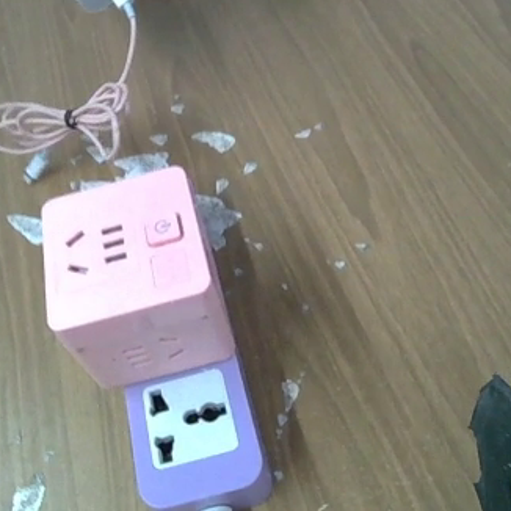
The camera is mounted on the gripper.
- Right or left — which way should the gripper go to line up with the pink plug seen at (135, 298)?
A: right
B: left
- B: left
- In a straight line, is the socket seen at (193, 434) more than 10 centimeters from where the gripper's fingertips are?
A: Yes
B: No
- A: Yes
- Can you tell me whether moving the gripper 4 centimeters forward would leave its fingertips short of the pink plug?
A: Yes
B: No
- A: Yes
- in the photo, does the socket have to go down or up to get to the pink plug?
A: up
B: down
- A: up
